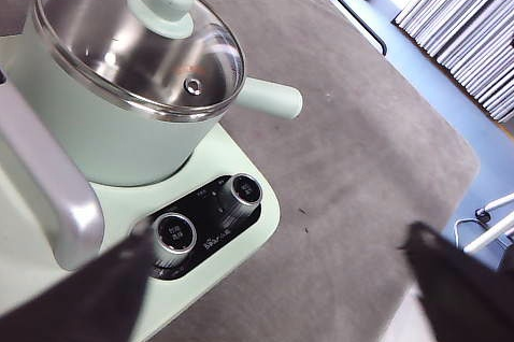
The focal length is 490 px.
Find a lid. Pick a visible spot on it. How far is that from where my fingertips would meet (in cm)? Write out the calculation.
Where the fingertips would meet: at (286, 239), depth ~ 12.3 cm
Lid: at (125, 25), depth ~ 34.3 cm
Ahead = object depth - fingertip depth = 34.3 - 12.3 = 22.0 cm
Right of the fingertips ~ -11.1 cm
Down from the fingertips ~ -9.7 cm
Straight-line distance = sqrt(ahead**2 + right**2 + down**2) = sqrt(22.0**2 + (-11.1)**2 + (-9.7)**2) = 26.5 cm
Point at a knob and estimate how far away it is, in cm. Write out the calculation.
Pixel: (174, 233)
Edges: (172, 213), (177, 265)
Apparent span = sqrt((177 - 172)**2 + (265 - 213)**2) = 52 px
Actual span ~ 3.6 cm
Depth = focal length * actual span / apparent span = 490 * 3.6 / 52 = 33.9 cm
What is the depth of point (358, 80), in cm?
84.0
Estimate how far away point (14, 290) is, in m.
0.25
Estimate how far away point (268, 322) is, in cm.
43.0
